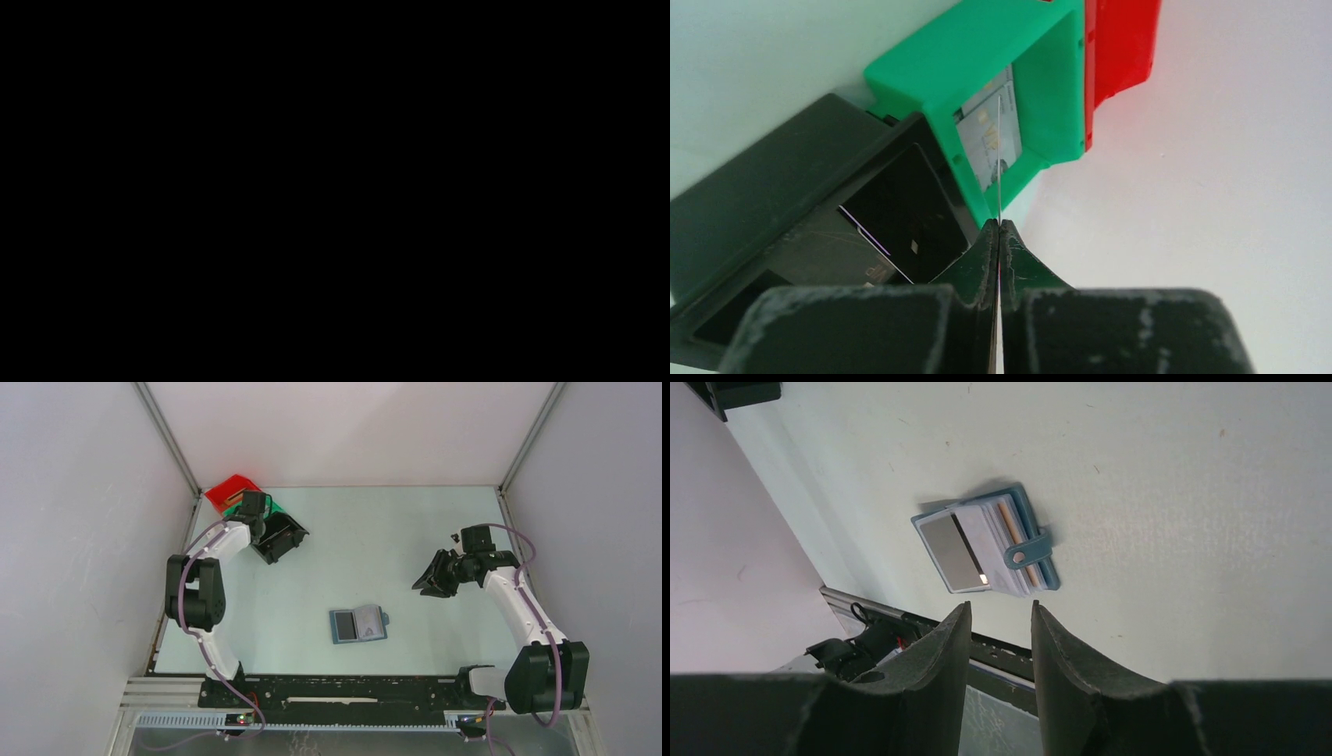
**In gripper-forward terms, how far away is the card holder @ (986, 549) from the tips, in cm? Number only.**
13.6

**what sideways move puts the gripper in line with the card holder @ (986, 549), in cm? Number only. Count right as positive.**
-1.5

